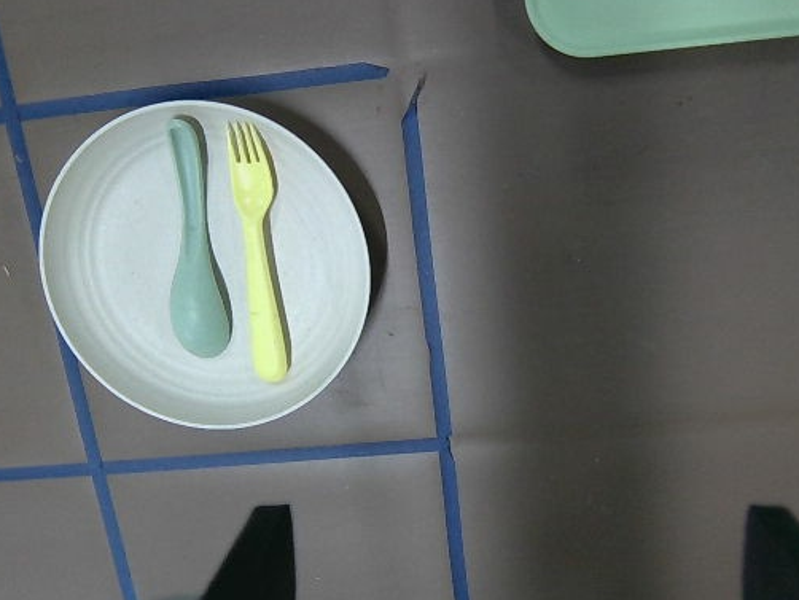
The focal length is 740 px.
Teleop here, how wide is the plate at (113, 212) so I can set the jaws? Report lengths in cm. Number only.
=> 20.3
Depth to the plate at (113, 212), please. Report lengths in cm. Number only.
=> 46.3
